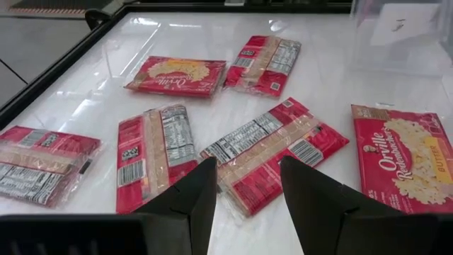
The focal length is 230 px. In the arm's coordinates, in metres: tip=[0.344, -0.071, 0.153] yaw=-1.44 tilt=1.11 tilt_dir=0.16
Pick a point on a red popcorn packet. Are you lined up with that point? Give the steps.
Red popcorn packet: at (403, 161)
Where the gripper would land if lowered straight down: (246, 252)
Offset right in the picture ≈ 0.180 m
Offset up in the picture ≈ 0.089 m
Picture right, in the arm's axes = (cos(yaw), sin(yaw)) = (cos(-1.44), sin(-1.44)) = (0.130, -0.991)
Picture up, in the arm's axes = (-sin(yaw), cos(yaw)) = (0.991, 0.130)
Move = offset right × picture right + offset up × picture up = 0.180 × (0.130, -0.991) + 0.089 × (0.991, 0.130) = (0.112, -0.167) m
Goal = tip + move = (0.344, -0.071) + (0.112, -0.167) = (0.456, -0.238) m
Length of the move = √(0.112² + (-0.167)²) = 0.201 m
Lined up (within 0.02 m)? 0.201 ≥ 0.02, so no
